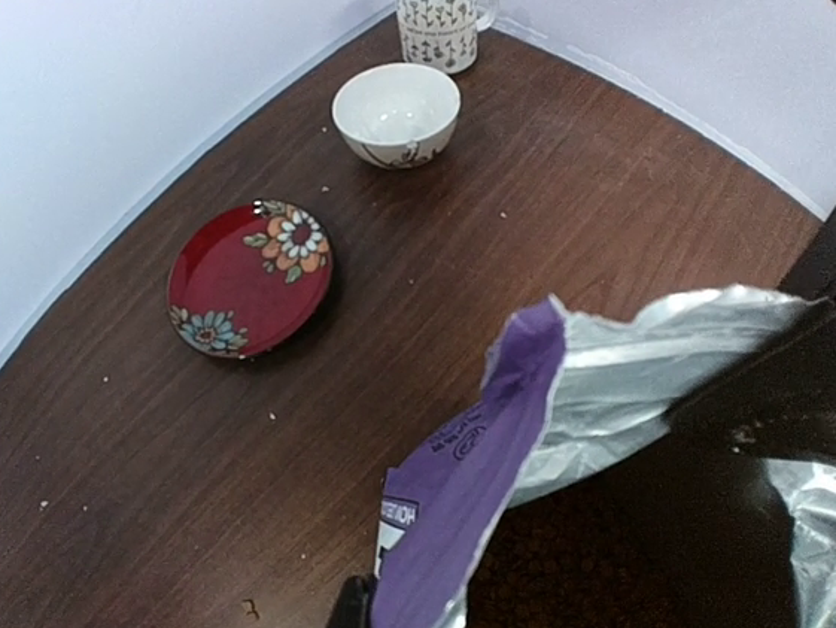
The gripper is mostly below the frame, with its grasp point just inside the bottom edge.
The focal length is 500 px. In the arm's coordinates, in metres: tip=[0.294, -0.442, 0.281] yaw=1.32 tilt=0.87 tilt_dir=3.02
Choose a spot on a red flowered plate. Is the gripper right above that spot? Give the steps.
Red flowered plate: at (251, 276)
Spot straight below the gripper: (378, 599)
Offset right in the picture ≈ -0.153 m
Offset up in the picture ≈ 0.245 m
Picture right, in the arm's axes = (cos(yaw), sin(yaw)) = (cos(1.32), sin(1.32)) = (0.248, 0.969)
Picture up, in the arm's axes = (-sin(yaw), cos(yaw)) = (-0.969, 0.248)
Move = offset right · picture right + offset up · picture up = -0.153 · (0.248, 0.969) + 0.245 · (-0.969, 0.248) = (-0.275, -0.087) m
Goal = tip + move = (0.294, -0.442) + (-0.275, -0.087) = (0.019, -0.529) m
Length of the move = √((-0.275)² + (-0.087)²) = 0.288 m
Lined up (within 0.02 m)? 0.288 ≥ 0.02, so no
